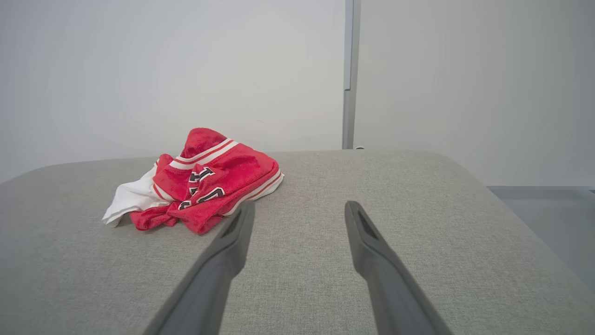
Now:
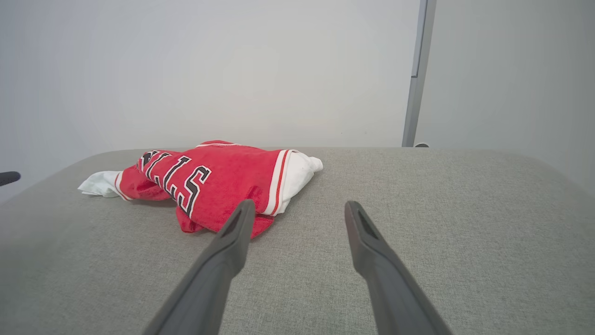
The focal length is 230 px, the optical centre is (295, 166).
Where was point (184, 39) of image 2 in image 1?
[132, 52]
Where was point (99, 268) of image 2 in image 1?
[52, 269]
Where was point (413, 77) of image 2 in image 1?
[346, 90]
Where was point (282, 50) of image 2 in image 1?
[230, 65]
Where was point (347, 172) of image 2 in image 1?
[287, 171]
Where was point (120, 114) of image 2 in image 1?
[62, 127]
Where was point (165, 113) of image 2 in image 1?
[113, 125]
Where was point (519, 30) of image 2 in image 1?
[427, 50]
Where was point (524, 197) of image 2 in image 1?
[422, 181]
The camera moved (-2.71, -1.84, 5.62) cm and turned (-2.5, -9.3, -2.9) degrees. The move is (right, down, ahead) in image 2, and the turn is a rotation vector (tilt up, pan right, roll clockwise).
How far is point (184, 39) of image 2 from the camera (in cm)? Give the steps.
Match in image 1: (132, 52)
Lens distortion: small
Without the rotation = (132, 52) rotated by (2.5, 9.3, 2.9) degrees = (185, 44)
Shift in y = 44 − 39 = 5 px, too small to triangulate
Estimated depth ≈ 60.2 cm
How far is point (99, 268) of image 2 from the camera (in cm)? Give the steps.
Match in image 1: (52, 269)
Lens distortion: too large to triangulate
Estimated depth ≈ 25.3 cm
